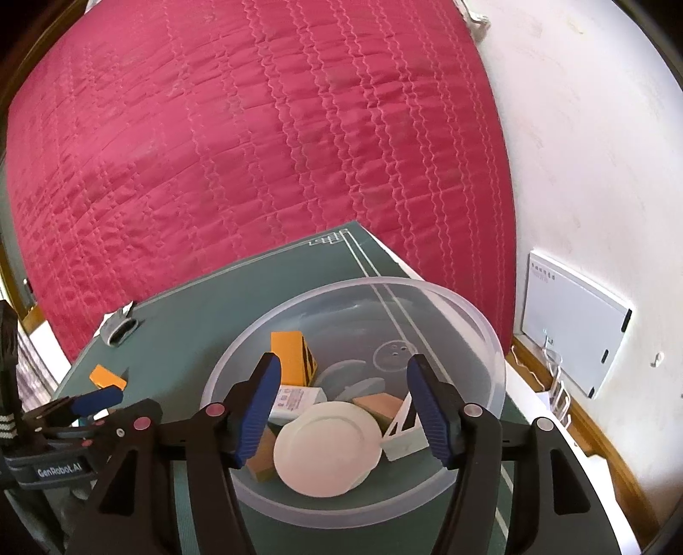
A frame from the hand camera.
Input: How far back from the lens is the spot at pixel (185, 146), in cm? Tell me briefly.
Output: The spot at pixel (185, 146) lies at roughly 45.6 cm from the camera.
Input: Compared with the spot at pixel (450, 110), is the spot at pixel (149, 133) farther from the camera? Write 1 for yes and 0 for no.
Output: 0
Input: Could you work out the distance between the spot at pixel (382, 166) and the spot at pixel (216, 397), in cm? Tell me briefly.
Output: The distance from the spot at pixel (382, 166) to the spot at pixel (216, 397) is 56.4 cm.
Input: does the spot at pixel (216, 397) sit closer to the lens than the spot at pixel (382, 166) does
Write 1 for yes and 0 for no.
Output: 1
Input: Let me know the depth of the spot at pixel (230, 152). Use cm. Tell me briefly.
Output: The distance from the camera to the spot at pixel (230, 152) is 48.7 cm.
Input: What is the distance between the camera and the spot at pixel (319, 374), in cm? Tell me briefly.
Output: The distance from the camera to the spot at pixel (319, 374) is 21.6 cm.
